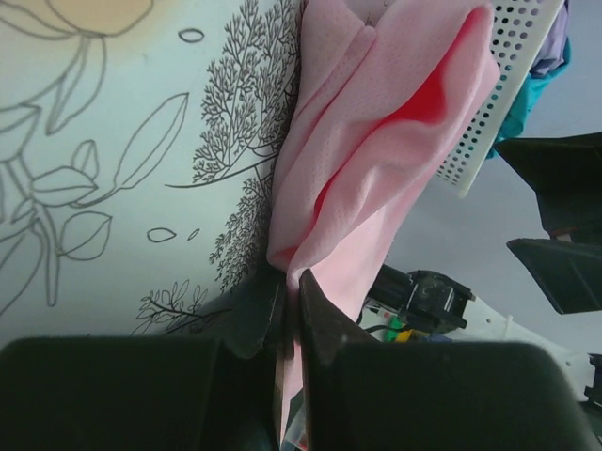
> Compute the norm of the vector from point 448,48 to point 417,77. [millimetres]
12 mm
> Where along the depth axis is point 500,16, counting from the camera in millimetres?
415 mm
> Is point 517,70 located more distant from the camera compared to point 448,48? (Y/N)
Y
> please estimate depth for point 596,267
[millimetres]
226 mm
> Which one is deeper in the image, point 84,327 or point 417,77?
point 417,77
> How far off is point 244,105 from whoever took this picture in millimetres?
84 mm
